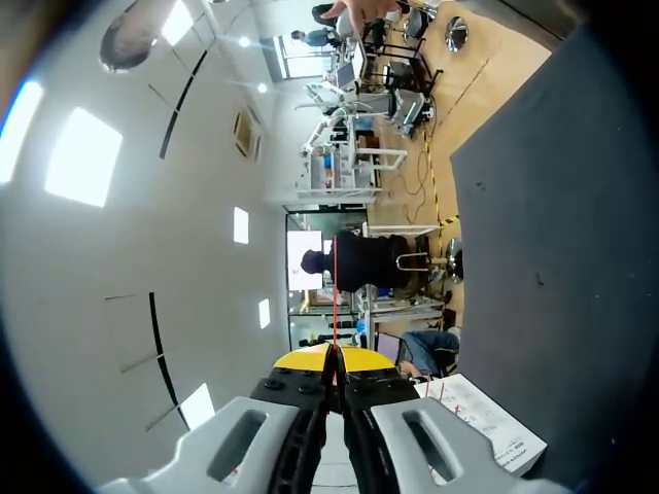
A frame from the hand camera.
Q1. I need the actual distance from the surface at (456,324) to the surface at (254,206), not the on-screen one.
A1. Roughly 3.98 m

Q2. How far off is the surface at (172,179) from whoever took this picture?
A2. Roughly 1.68 m

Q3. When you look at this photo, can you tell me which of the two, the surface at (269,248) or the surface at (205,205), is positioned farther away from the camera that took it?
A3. The surface at (269,248)

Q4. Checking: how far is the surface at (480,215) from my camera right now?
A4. Roughly 0.32 m

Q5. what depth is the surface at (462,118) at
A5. Roughly 1.24 m

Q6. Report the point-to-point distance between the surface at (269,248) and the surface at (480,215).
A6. Roughly 5.07 m

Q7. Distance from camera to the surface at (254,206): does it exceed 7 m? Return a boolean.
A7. False

